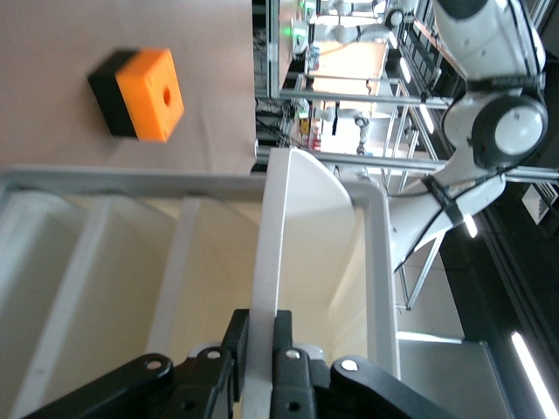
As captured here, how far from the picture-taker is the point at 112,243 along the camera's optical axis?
0.250m

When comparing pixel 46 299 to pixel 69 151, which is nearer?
pixel 46 299

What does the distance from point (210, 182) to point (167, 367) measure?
0.506ft

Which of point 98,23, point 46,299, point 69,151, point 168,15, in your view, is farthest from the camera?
point 168,15

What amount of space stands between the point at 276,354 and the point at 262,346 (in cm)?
2.6

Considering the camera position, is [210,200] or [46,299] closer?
[210,200]

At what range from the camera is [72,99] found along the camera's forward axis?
326 mm

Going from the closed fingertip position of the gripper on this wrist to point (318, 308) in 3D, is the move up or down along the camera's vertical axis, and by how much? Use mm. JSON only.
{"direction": "down", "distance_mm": 38}

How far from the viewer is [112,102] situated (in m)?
0.362

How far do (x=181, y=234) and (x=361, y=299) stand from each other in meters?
0.141

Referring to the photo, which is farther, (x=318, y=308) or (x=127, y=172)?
(x=318, y=308)

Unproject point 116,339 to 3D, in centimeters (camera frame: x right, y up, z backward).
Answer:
(-11.9, -9.0, -24.1)

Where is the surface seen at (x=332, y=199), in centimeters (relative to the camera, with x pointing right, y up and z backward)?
(3.4, 1.0, -23.3)

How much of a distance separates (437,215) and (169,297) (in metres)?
0.521

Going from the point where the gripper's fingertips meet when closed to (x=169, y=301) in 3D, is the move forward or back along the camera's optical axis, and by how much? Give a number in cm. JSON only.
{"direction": "forward", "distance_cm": 4.4}

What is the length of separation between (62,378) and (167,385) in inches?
5.77

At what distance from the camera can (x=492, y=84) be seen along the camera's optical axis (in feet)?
1.752

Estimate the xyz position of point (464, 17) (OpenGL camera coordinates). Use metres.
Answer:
(0.259, 0.280, -0.478)

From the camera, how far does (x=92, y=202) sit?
26.4 cm

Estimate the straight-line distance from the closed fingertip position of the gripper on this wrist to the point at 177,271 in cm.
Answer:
8.2

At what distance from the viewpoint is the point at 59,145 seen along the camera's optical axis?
31.4 cm

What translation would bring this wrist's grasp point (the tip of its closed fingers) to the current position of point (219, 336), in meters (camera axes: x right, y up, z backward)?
(-0.031, -0.020, -0.061)

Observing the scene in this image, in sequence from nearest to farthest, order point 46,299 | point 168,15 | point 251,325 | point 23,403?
1. point 251,325
2. point 23,403
3. point 46,299
4. point 168,15

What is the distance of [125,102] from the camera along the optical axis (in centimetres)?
36.1

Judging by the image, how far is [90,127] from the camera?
0.355 metres

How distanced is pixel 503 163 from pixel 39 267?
623 mm

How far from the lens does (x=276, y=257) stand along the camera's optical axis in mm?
165
